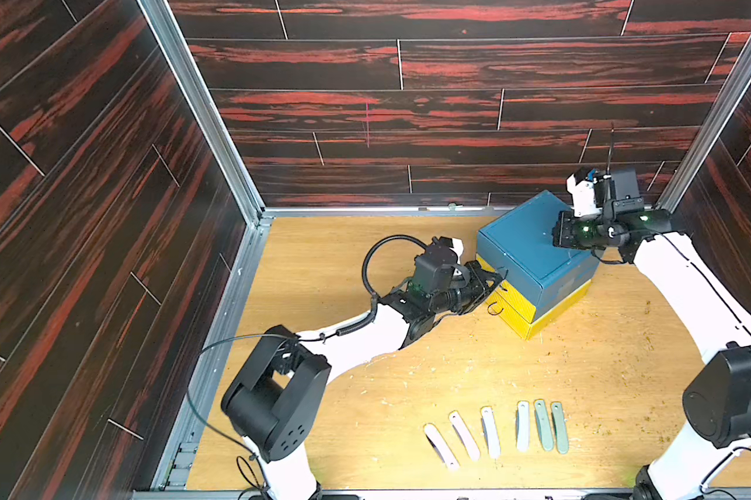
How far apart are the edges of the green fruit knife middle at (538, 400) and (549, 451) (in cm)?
9.8
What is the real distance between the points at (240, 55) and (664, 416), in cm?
115.5
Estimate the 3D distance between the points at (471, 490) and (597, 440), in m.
0.268
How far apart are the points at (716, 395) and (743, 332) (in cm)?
7.6
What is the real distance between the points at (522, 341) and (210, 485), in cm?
67.6
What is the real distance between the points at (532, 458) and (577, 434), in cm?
10.6
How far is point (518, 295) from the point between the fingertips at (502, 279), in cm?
5.4
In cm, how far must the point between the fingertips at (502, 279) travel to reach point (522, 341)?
19.7
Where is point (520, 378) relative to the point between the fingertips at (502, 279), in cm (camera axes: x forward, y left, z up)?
6.9, -4.9, -21.7
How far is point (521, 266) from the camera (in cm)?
82.8
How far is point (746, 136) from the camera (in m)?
0.931
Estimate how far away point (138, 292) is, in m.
0.804
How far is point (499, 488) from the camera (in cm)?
79.1
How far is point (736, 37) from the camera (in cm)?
88.3
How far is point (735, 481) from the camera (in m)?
0.800
